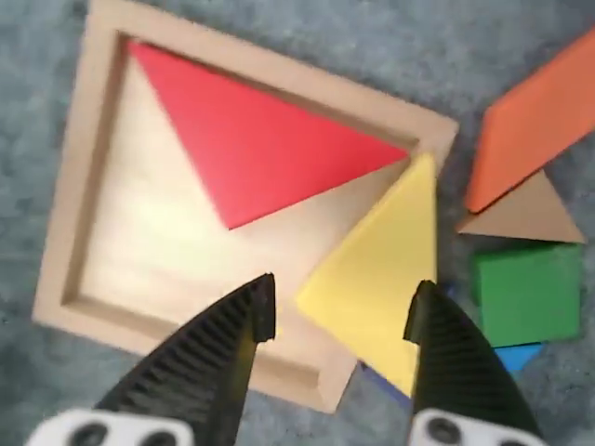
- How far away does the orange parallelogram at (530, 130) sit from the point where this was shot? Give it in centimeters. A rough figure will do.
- It's roughly 14 cm from the lens.
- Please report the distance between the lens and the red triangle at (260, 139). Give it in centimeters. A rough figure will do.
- Its depth is about 14 cm.
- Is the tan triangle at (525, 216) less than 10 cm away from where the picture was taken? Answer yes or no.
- no
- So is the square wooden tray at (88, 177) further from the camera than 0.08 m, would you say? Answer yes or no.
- yes
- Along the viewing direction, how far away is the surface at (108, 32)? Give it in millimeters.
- Maybe 138 mm.
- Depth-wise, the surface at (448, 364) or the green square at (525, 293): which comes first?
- The closer one is the surface at (448, 364).
